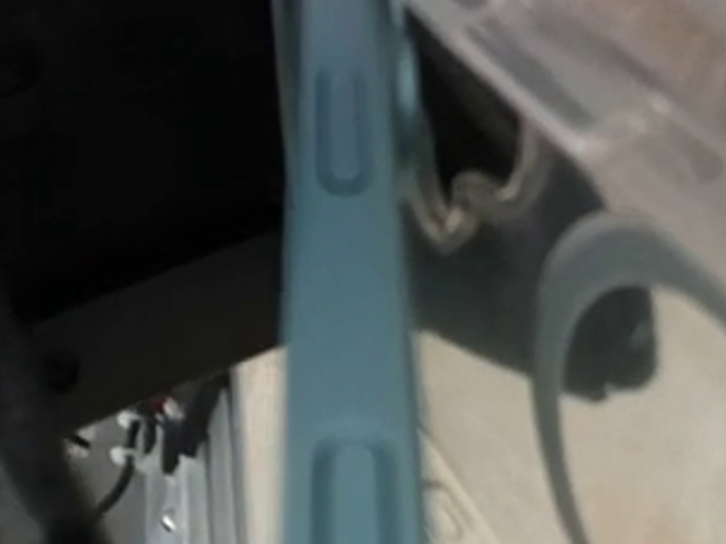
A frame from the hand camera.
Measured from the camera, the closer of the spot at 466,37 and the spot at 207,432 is the spot at 466,37.
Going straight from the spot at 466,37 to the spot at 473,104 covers 0.008 m.
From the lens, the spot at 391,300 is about 0.080 m away.
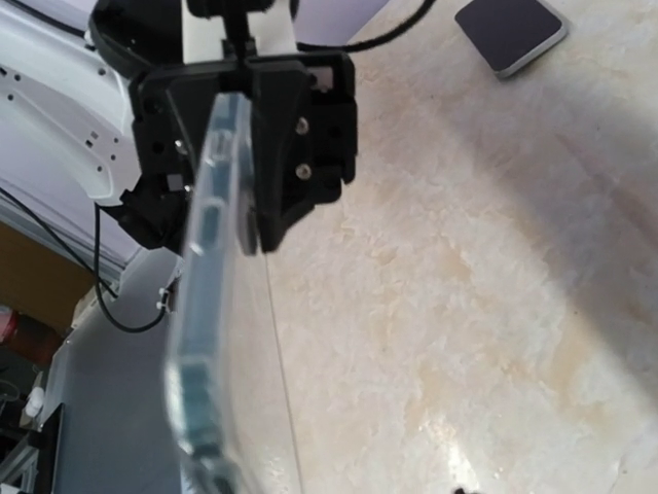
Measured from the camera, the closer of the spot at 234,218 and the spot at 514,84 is the spot at 234,218.
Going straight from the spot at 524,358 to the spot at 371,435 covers 0.113 m.
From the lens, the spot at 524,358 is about 0.281 m away.
